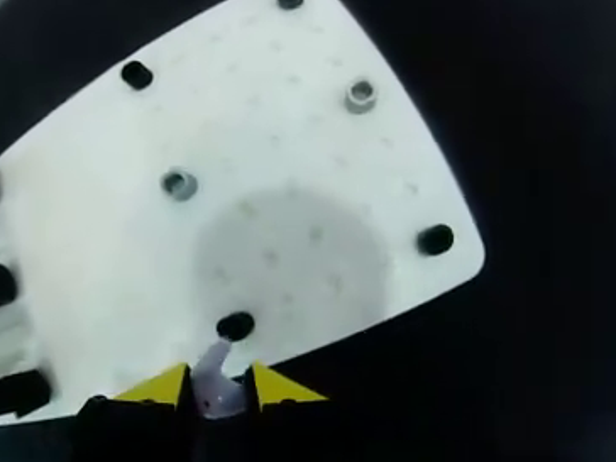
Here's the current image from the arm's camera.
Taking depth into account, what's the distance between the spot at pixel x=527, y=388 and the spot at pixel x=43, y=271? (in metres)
0.236 m.
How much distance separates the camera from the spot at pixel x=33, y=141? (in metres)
0.149 m.
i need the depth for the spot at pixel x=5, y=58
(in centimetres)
16.7 cm.
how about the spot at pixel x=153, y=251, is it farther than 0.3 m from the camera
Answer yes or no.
No.
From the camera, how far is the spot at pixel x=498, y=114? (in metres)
0.136 m.
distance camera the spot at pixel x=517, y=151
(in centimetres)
13.4 cm.
